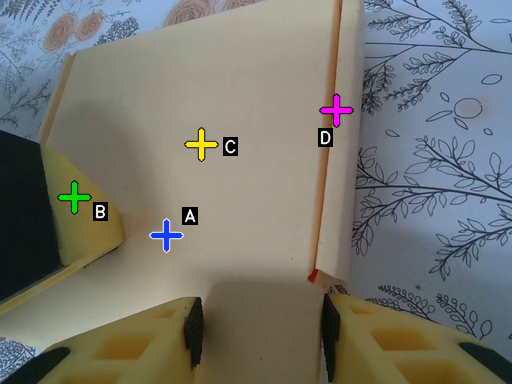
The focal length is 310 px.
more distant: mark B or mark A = mark A
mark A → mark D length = 73 millimetres
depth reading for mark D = 100 millimetres
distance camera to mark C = 119 millimetres
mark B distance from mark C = 48 millimetres
